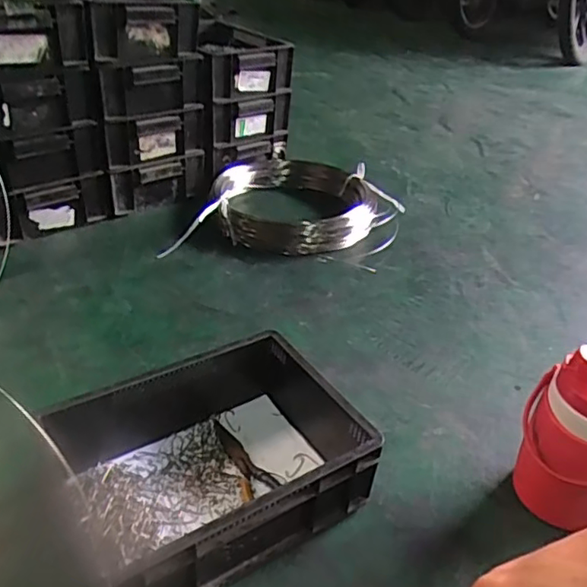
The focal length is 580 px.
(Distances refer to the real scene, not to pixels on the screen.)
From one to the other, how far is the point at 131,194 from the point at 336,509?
0.883m

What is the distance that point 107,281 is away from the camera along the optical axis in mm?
1090

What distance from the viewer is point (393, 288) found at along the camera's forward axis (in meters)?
1.135

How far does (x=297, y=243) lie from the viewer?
1231mm

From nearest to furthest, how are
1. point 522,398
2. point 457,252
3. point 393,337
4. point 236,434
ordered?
1. point 236,434
2. point 522,398
3. point 393,337
4. point 457,252

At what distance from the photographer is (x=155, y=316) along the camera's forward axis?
39.84 inches

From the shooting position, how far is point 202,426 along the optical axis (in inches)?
31.43

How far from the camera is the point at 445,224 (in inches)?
54.18

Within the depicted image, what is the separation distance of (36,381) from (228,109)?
2.559ft

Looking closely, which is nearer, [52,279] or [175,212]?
[52,279]

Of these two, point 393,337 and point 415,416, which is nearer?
point 415,416

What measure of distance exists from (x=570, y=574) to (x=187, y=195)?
4.197ft

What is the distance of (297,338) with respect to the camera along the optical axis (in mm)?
983

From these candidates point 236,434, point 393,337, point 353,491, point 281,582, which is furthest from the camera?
point 393,337

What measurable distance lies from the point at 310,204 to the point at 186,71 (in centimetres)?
44.1

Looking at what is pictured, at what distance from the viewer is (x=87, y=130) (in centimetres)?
115.5

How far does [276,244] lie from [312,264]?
0.103 meters

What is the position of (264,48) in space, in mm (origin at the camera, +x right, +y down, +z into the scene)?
(-69, -575, 1356)

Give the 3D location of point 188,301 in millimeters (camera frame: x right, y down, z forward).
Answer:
(-193, 15, 1060)

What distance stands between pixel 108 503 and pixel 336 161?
4.039ft

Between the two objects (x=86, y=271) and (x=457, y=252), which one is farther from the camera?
(x=457, y=252)

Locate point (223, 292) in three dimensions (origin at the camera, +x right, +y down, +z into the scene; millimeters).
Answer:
(-131, -2, 1085)

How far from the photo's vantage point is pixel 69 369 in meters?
0.897
